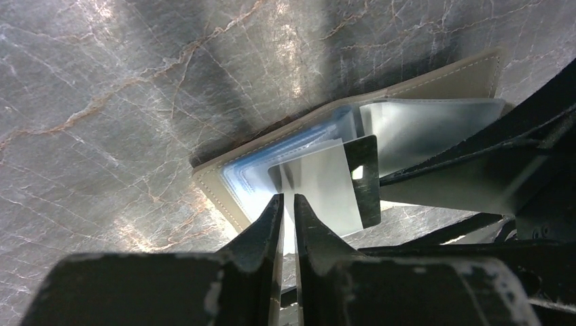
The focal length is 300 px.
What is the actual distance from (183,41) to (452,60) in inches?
5.07

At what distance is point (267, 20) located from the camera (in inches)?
4.34

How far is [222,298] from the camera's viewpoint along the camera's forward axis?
0.103 ft

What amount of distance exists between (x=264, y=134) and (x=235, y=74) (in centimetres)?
3.4

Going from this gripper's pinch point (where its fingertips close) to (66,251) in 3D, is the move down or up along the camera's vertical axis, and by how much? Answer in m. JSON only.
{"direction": "down", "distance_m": 0.027}

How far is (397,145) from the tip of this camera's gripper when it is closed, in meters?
0.069

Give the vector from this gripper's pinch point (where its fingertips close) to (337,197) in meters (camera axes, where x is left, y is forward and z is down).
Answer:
(-0.027, 0.019, 0.000)

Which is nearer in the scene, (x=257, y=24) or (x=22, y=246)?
(x=257, y=24)

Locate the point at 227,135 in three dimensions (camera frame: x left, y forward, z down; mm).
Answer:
(31, 137, -14)

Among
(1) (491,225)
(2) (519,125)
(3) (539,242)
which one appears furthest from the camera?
(1) (491,225)

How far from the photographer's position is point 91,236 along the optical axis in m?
0.151

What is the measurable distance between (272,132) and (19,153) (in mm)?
102

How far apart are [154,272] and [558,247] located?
0.372ft

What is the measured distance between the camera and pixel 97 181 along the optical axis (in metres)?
0.132

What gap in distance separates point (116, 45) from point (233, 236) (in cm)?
12.5

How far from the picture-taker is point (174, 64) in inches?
4.33

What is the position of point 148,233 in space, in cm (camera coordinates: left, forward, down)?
(8.0, 16.3, 3.9)

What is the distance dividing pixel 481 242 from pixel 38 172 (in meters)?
0.390

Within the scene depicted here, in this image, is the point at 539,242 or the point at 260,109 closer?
the point at 539,242

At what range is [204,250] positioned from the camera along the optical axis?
0.615 ft

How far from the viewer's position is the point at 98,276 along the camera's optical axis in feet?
0.104

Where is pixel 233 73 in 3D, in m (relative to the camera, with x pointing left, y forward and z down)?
(0.024, 0.119, -0.037)

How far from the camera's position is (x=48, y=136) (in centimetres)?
11.2

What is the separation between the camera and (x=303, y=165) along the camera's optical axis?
0.494 ft

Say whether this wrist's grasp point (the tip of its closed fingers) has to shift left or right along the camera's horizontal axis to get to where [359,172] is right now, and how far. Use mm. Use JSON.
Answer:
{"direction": "right", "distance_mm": 38}

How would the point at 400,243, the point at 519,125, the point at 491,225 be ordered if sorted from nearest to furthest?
the point at 519,125 → the point at 400,243 → the point at 491,225

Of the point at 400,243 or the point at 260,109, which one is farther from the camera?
the point at 400,243
